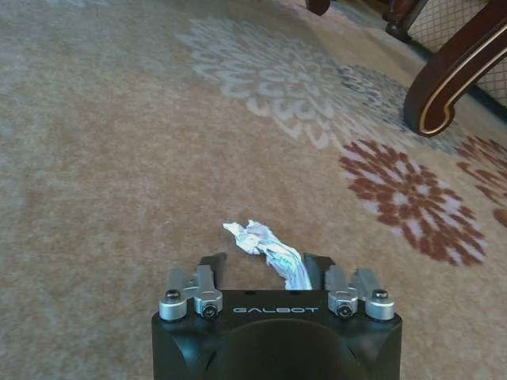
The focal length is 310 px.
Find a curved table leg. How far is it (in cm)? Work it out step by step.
Position in the image: (478, 47)
Opposite edges: (440, 50), (476, 80)
Apparent size = sqrt((476 - 440)^2 + (80 - 50)^2) = 47 px
Physical size: about 7.8 cm
Distance = focal length * physical size / apparent size = 310 * 7.8 / 47 = 51.4 cm
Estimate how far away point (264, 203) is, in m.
0.277
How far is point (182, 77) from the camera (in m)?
0.380
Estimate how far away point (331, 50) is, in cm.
74.8
